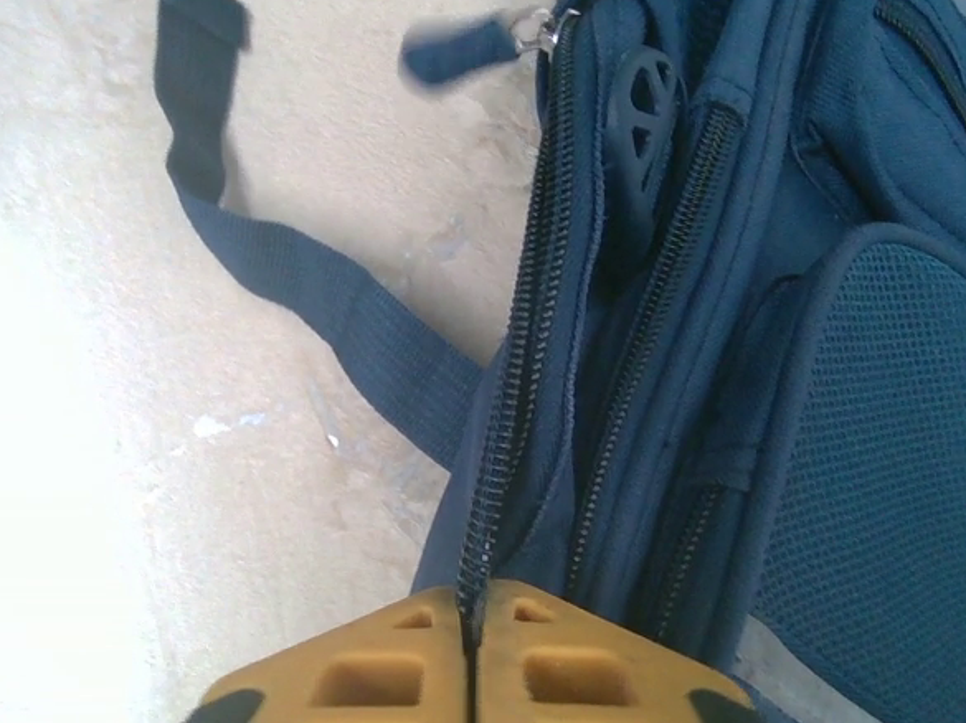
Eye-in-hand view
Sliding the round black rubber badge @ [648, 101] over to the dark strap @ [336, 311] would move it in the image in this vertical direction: down.
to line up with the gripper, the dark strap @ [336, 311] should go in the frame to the right.
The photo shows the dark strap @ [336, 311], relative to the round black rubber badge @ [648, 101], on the left.
